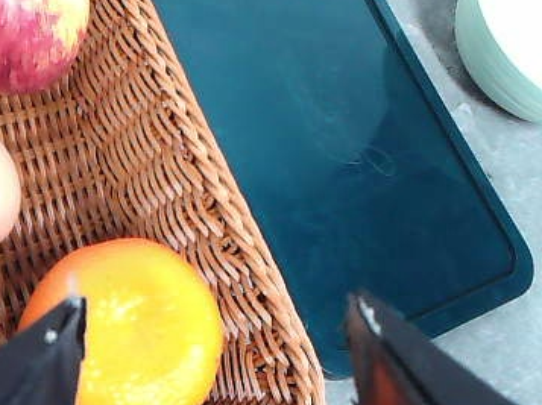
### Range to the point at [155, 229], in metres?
about 0.314 metres

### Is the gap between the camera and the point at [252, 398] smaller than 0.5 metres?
yes

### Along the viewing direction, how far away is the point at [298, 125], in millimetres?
about 398 millimetres

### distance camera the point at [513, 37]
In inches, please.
about 20.1 inches

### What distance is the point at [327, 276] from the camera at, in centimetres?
about 36.8 centimetres

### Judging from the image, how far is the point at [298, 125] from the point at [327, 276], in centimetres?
about 9.0 centimetres

